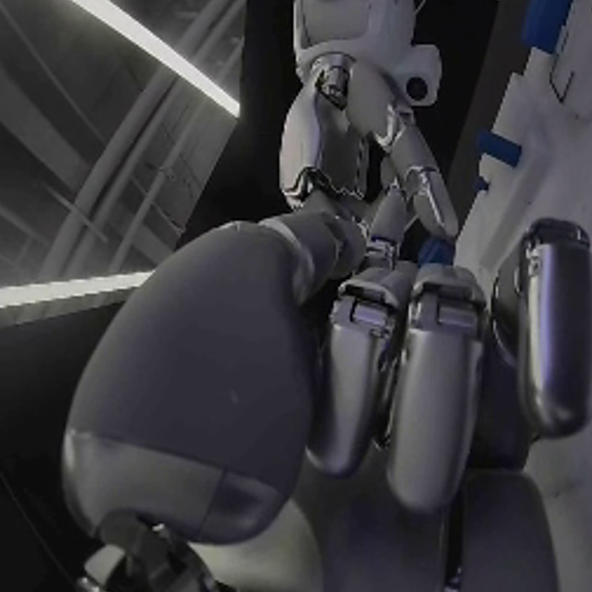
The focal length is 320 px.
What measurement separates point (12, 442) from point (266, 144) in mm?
1504

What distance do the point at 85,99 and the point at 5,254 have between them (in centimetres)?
127.2

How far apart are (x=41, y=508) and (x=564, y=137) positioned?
3.024 feet

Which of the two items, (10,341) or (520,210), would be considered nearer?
(520,210)

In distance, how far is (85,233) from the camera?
252.0cm

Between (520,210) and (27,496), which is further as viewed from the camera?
(27,496)

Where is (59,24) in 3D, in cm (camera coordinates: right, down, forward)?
(-180.7, -158.9, 164.4)

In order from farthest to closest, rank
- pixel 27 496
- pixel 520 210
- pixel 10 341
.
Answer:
pixel 10 341 > pixel 27 496 > pixel 520 210

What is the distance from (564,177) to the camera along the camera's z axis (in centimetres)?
16.5

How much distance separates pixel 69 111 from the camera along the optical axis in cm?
208.5

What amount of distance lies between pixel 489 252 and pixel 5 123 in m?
2.63

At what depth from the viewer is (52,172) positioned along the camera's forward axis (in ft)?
6.93

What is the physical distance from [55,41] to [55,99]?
0.38 m

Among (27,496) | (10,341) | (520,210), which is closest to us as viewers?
(520,210)

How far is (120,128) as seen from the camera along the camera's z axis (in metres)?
2.50

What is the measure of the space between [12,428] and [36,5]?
233.0 cm

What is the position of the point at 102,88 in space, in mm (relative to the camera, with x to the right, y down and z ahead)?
(-1777, -1472, 2319)

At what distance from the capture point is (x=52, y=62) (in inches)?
68.25

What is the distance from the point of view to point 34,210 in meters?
2.06

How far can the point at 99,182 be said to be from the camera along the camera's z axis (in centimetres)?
247.8

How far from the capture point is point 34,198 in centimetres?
201.8

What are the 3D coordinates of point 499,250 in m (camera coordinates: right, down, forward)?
(0.185, -0.028, 0.258)
